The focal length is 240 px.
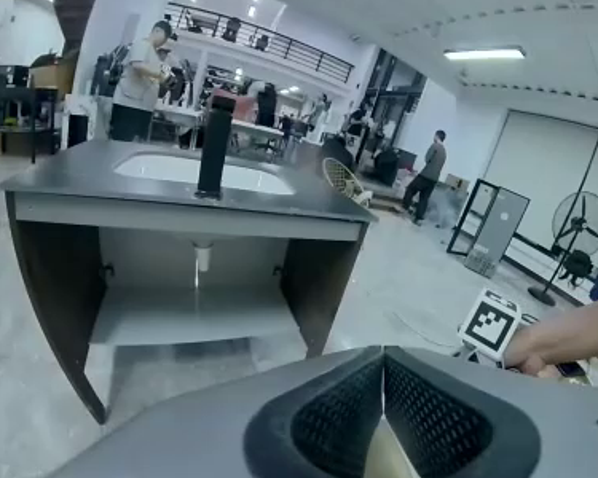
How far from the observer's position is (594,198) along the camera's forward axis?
129.5 cm

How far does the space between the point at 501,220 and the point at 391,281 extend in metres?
1.52

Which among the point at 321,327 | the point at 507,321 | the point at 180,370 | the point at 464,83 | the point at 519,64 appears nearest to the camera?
the point at 507,321

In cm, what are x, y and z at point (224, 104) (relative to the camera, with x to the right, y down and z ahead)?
(-14.0, -22.7, 39.7)

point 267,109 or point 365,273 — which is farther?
point 267,109

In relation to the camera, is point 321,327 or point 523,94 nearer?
point 321,327

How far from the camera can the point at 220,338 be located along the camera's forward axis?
0.84 m

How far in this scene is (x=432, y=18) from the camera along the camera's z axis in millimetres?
1995

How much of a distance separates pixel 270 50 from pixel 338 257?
8325 millimetres

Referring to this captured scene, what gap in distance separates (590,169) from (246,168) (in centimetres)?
423.6

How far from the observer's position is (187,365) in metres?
0.92

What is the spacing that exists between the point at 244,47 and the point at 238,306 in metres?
8.23

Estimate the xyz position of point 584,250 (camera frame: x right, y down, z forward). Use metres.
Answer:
(3.383, 0.210, 1.597)

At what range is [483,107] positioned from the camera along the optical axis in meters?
3.12

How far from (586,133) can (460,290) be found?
3232 mm

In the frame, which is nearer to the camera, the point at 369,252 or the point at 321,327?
the point at 321,327

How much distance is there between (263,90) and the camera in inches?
150.58

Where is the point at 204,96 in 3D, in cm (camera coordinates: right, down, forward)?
(-315.9, -431.8, 707.1)

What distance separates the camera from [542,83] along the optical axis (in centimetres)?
188.9

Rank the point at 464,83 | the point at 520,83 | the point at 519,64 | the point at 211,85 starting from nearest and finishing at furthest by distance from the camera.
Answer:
the point at 519,64 → the point at 520,83 → the point at 464,83 → the point at 211,85

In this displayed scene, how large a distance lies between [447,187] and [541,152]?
173.9 centimetres

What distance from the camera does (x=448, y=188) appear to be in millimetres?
3630

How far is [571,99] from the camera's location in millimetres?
1682
